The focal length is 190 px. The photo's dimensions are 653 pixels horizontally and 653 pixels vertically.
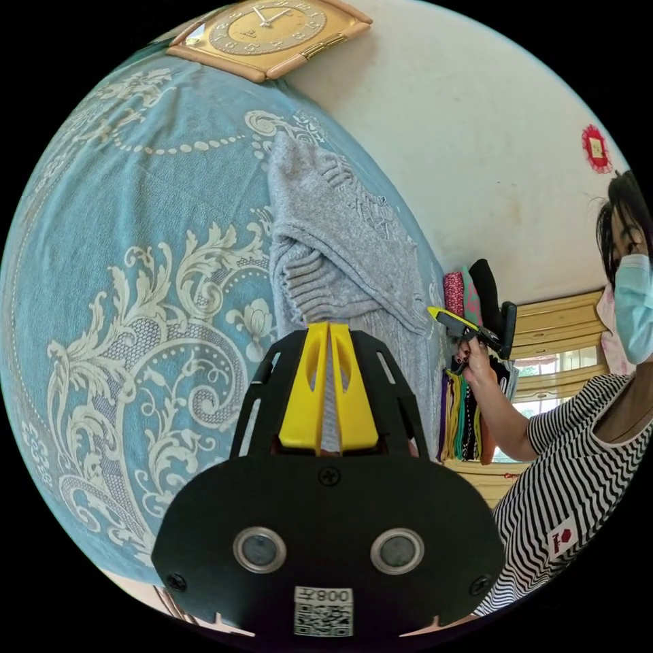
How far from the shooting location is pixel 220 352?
165 millimetres

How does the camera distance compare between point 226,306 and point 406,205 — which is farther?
point 406,205

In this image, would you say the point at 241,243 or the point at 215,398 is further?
the point at 241,243

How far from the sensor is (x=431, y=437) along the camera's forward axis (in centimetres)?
58.7

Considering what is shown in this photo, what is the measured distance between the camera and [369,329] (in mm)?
338

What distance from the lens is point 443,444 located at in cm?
67.7

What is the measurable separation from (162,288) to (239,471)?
16.7 cm

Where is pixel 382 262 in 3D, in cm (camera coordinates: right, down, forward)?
(11.4, -14.5, 37.5)

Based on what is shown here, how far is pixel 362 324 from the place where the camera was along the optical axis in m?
0.322

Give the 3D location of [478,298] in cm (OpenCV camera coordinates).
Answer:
(84.4, -18.5, 86.5)

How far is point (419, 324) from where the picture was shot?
0.511 metres

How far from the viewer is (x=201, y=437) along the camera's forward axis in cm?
13.7

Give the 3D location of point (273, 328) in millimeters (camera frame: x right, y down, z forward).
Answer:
(-62, -4, 212)

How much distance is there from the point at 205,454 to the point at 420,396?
53.4cm

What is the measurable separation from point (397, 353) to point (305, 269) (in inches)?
11.43

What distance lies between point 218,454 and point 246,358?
4.07 inches

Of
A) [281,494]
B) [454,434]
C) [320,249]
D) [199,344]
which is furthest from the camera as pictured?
[454,434]

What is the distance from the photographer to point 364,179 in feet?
1.440

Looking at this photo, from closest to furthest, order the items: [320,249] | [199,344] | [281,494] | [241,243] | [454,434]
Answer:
1. [281,494]
2. [199,344]
3. [241,243]
4. [320,249]
5. [454,434]

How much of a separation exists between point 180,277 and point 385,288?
342 mm

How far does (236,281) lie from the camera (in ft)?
0.604

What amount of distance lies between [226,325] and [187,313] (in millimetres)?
40

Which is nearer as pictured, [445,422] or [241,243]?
[241,243]
